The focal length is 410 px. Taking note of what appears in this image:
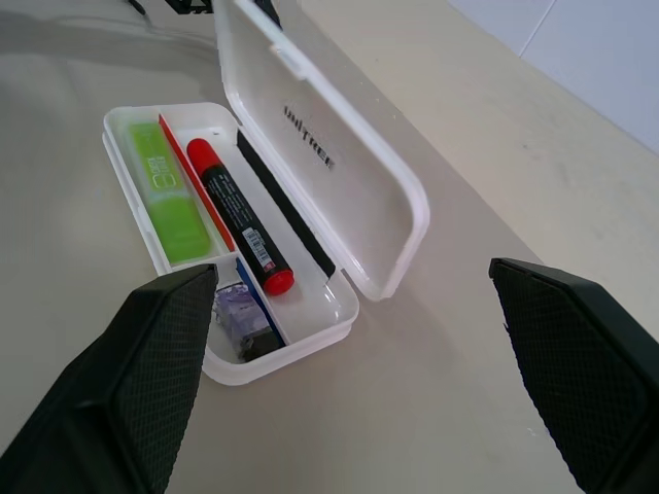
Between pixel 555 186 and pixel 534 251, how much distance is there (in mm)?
136

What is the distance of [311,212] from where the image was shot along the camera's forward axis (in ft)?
0.91

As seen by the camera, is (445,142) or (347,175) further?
(445,142)

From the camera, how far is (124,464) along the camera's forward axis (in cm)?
5.9

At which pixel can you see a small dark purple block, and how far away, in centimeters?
[242, 314], 21.0 centimeters

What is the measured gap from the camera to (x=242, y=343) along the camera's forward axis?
20.2 centimetres

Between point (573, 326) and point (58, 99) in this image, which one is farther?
point (58, 99)

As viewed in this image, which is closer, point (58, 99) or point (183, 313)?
point (183, 313)

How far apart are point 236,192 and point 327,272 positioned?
78 millimetres

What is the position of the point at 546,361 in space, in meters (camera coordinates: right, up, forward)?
(0.043, -0.023, 0.078)

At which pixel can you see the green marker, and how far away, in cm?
(170, 189), 25.1 cm

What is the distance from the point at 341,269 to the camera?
10.24 inches

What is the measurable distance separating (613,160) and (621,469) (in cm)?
59.8

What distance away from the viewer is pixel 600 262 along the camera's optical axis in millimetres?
369

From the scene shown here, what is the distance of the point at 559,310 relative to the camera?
7.4 cm

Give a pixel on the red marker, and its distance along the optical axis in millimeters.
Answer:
[239,216], 251 millimeters

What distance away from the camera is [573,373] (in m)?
0.07

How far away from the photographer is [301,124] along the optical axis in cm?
25.9

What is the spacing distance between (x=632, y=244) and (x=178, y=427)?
18.58 inches

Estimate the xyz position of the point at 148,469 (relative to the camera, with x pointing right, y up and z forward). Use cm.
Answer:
(-2.7, -3.5, 6.3)
